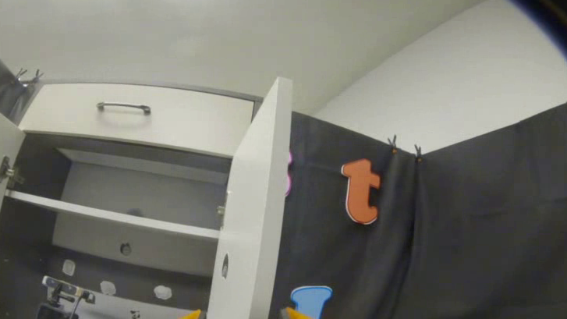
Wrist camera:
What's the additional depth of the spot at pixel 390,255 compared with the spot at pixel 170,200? 13.7 centimetres.
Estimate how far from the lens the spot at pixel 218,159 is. 43.3 centimetres.
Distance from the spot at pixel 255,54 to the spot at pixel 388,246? 168.7 centimetres.
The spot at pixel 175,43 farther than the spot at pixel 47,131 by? 120.8 centimetres.
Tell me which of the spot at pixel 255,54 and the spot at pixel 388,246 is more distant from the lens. The spot at pixel 255,54.
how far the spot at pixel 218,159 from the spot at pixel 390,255 69.4 centimetres.
